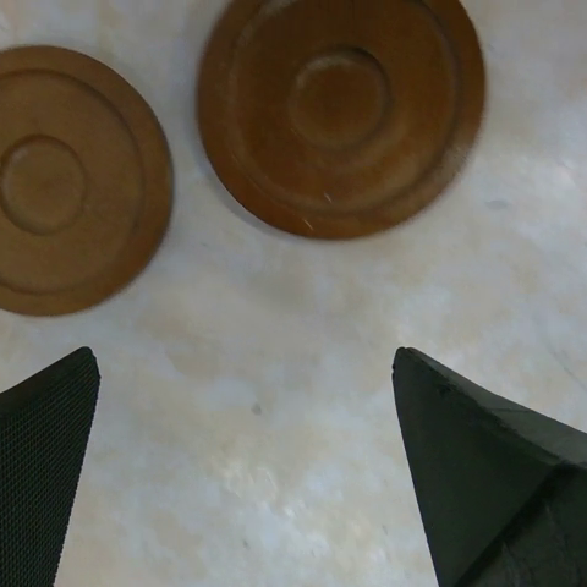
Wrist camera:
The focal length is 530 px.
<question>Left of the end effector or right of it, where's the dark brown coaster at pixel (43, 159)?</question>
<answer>Left</answer>
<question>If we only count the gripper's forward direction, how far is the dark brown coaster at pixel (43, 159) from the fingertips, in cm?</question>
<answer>10.1cm</answer>
